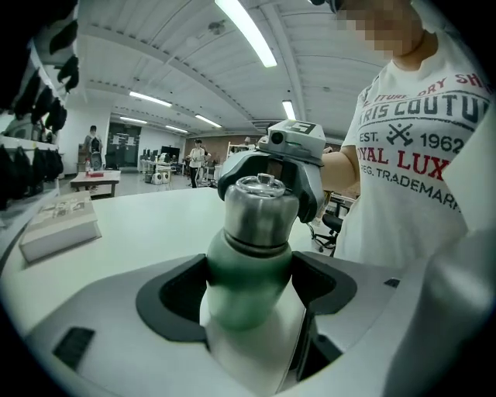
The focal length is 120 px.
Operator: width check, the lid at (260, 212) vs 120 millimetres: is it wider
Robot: no
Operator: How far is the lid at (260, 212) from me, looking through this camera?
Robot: 72 millimetres
